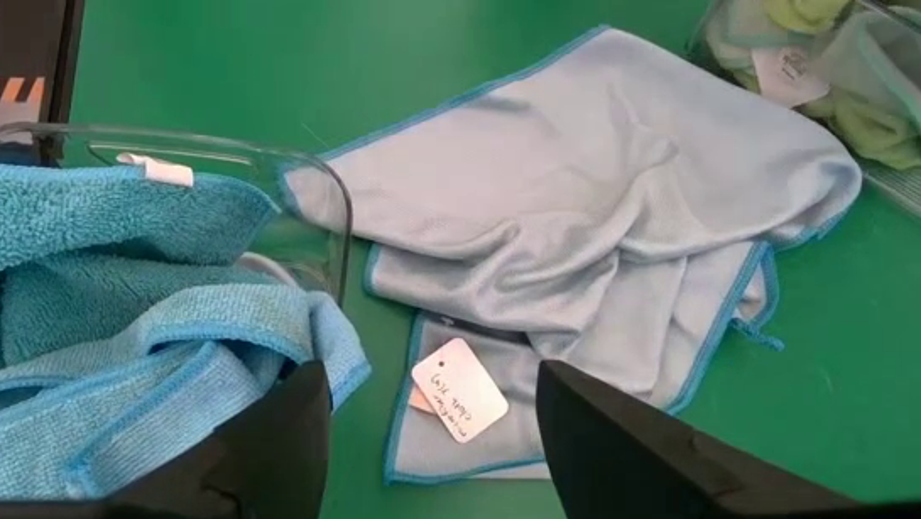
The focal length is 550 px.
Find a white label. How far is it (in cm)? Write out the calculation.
Location: (452, 377)
Edges: (434, 354), (485, 427)
Size in the image = √((485 - 434)² + (427 - 354)²) = 89 px
Real size ≈ 4.9 cm
Distance from the camera = focal length × real size / size in the image = 550 × 4.9 / 89 = 30.3 cm
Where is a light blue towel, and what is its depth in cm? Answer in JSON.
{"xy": [56, 428], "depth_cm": 20.0}
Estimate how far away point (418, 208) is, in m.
0.327
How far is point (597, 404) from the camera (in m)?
0.083
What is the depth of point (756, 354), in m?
0.319
